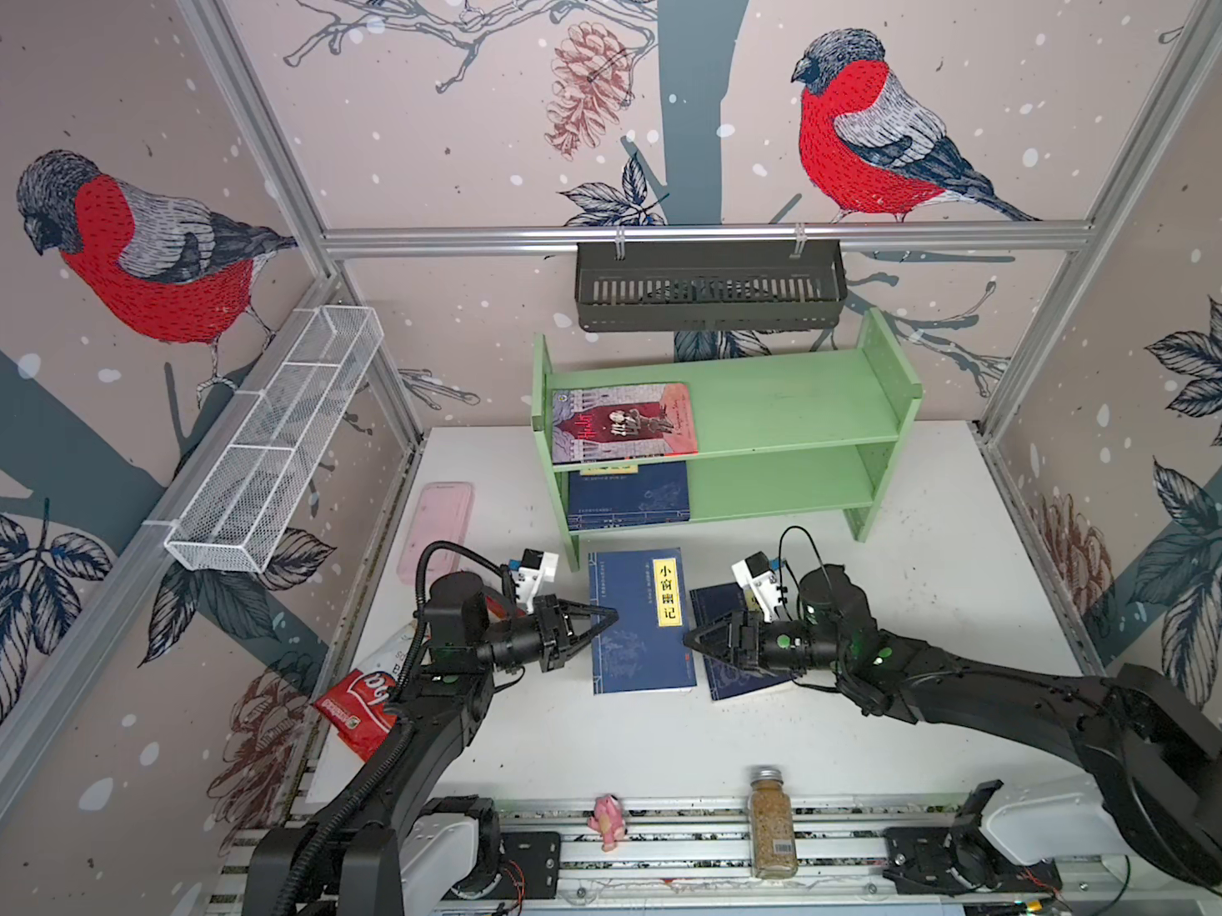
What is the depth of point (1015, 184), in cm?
90.0
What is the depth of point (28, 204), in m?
0.545
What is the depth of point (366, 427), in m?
1.125
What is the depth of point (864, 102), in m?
0.830
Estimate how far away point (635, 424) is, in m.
0.848
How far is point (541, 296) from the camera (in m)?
1.036
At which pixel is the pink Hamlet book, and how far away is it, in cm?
(593, 422), 84.2 cm
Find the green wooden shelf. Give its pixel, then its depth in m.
(797, 431), 0.861 m
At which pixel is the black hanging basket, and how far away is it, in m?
(670, 285), 1.076 m
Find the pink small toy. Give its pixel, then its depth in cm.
(608, 819), 75.9 cm
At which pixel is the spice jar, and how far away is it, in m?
(772, 827), 0.727 m
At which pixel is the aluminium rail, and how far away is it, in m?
(676, 856), 0.764 m
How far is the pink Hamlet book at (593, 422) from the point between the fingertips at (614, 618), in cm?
26.7
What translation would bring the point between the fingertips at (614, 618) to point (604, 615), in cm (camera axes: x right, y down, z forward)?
-1.2, -0.5, -1.0
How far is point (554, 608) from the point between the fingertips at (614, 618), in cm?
8.8
